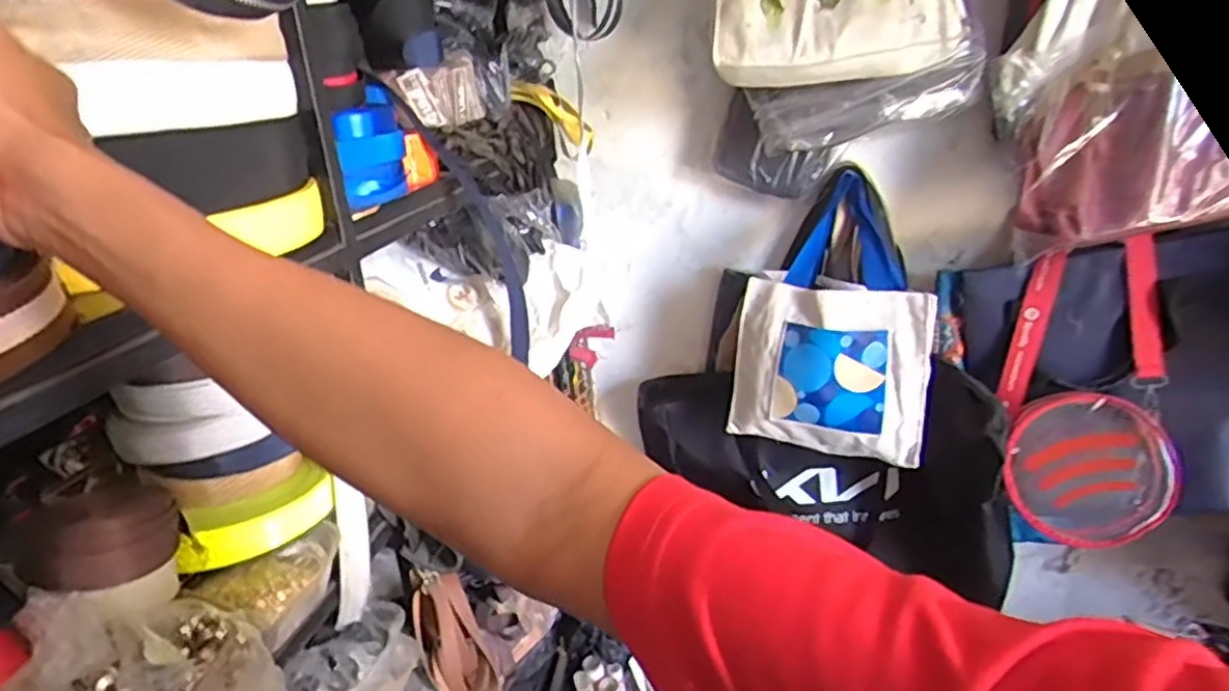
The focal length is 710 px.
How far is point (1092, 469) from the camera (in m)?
0.988
